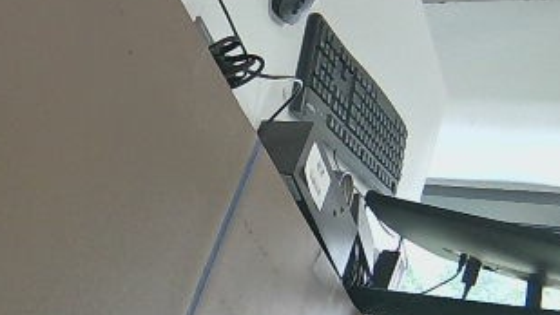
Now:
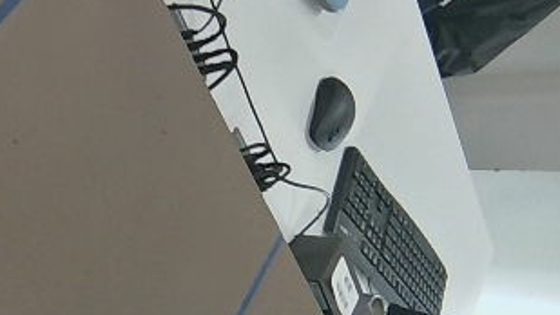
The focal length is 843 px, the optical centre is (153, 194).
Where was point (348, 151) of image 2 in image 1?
[312, 18]
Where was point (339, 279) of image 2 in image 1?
[312, 167]
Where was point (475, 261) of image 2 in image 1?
[431, 107]
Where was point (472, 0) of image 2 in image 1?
out of view
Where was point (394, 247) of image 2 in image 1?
[358, 114]
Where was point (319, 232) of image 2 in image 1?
[288, 115]
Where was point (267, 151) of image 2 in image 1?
[236, 43]
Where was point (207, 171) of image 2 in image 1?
[177, 87]
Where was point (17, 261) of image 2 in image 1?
out of view
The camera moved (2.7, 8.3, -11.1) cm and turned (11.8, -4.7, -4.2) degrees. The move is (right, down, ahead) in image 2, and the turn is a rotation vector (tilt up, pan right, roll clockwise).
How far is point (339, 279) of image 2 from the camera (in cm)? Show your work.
Match in image 1: (312, 167)
Lens distortion: small
Without the rotation = (312, 167) rotated by (-11.8, 4.7, 4.2) degrees = (383, 358)
Disparity in y = 358 - 279 = 79 px
Pixels from centre = 358 - 194 = 164 px
Depth = (focal length * move down - pixels from centre * move ahead) / disparity = (843 * 8.3 - 164 * (-11.1)) / 79 = (6996.9 - (-1820.4)) / 79 = 8817.3 / 79 = 111.6 cm
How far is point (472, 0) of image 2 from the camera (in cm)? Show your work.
Match in image 1: out of view, so can't triangulate
Depth ~ 162.9 cm
